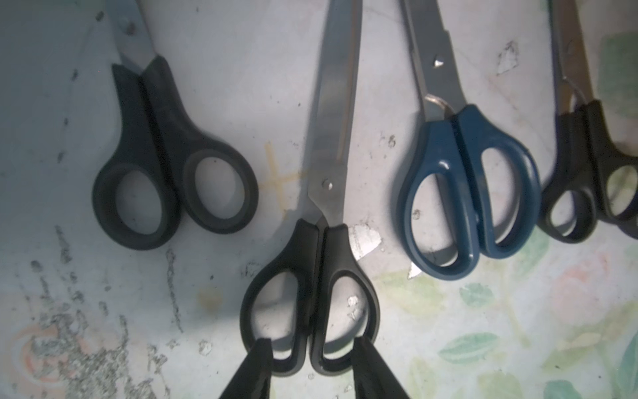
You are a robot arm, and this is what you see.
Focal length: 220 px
Q1. Please report the distance between the lens and the spot at x=234, y=322.
1) 23.4 cm
2) 11.1 cm
A1. 2

Q2. Is the spot at x=270, y=24 nearer to the camera than the spot at x=427, y=289, or the other way round?
1) the spot at x=270, y=24
2) the spot at x=427, y=289
A2. 1

Q3. Which has the larger depth value, the spot at x=101, y=171 or the spot at x=359, y=311?
1) the spot at x=101, y=171
2) the spot at x=359, y=311
A3. 2

